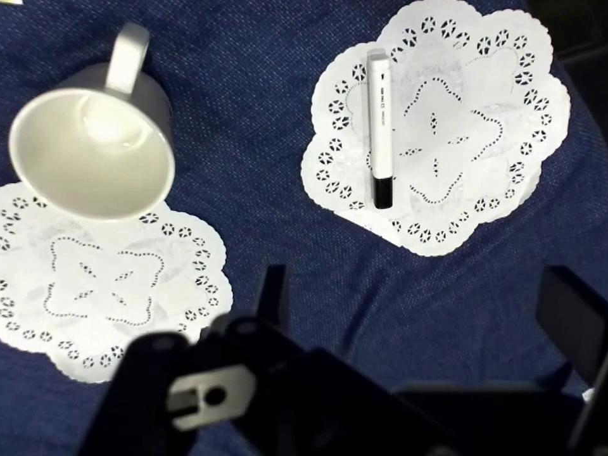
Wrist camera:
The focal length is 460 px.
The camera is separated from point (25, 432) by 617 millimeters.
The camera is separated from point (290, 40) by 366 millimeters.
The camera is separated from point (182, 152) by 407 millimeters.
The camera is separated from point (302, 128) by 412 millimeters.
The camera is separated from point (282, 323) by 132 millimeters.
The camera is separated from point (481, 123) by 436 millimeters.
